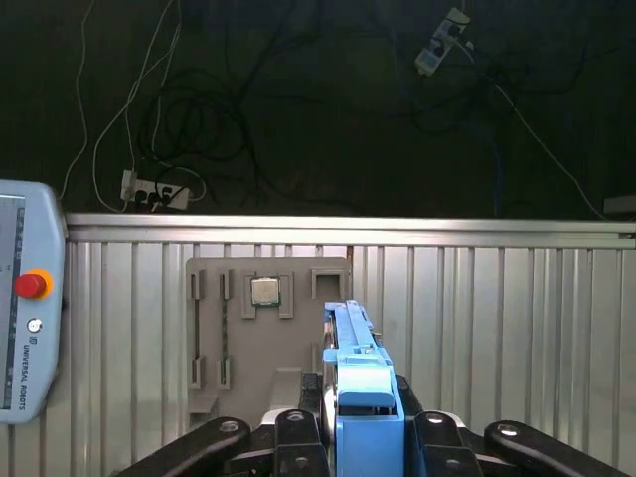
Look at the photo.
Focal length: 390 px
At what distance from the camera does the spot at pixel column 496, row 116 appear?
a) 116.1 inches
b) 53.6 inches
b
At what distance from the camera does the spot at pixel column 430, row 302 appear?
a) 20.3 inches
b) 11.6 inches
a
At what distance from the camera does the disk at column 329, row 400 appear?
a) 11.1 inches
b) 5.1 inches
b
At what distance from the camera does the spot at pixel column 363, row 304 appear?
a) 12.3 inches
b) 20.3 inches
b
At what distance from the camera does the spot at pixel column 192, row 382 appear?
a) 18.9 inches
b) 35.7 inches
a
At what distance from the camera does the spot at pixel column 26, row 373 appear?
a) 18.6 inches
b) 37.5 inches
a
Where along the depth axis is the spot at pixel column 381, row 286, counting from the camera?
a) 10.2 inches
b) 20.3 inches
b
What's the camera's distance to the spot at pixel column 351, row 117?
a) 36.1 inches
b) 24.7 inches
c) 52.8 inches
c
